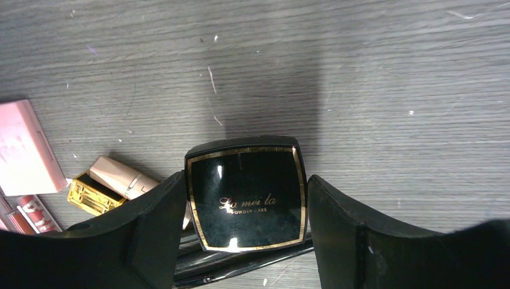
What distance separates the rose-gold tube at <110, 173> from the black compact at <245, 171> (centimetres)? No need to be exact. 11 centimetres
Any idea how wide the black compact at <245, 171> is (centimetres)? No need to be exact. 6 centimetres
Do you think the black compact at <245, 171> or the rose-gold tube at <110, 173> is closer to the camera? the black compact
